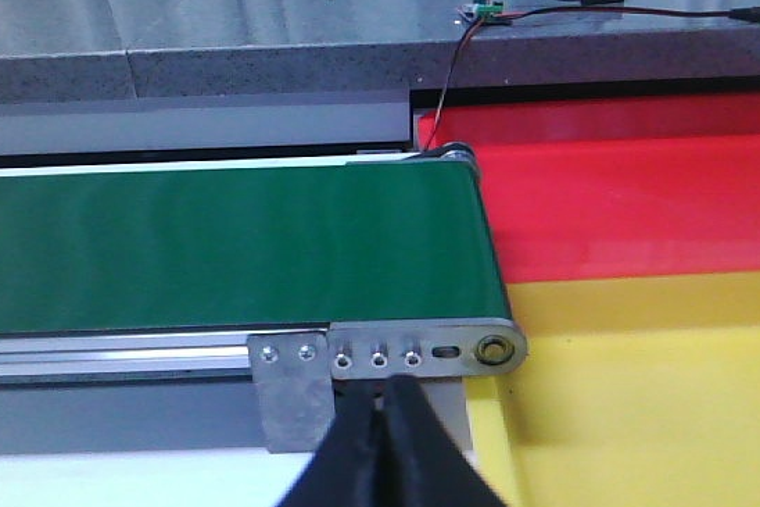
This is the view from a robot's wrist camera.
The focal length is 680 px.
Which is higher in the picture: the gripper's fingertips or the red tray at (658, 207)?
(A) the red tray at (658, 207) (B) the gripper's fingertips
A
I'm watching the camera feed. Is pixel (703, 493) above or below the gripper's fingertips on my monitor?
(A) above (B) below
B
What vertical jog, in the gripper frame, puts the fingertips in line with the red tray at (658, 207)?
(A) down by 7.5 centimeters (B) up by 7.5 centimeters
A
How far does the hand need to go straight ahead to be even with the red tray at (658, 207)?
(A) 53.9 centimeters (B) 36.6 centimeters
B
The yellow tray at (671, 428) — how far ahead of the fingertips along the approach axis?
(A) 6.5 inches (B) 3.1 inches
A
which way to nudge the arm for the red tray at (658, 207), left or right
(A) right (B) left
A
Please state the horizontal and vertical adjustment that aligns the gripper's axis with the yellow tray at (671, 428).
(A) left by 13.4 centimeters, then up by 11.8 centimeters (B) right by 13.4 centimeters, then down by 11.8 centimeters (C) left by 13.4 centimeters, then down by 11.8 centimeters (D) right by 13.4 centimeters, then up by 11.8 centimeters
B
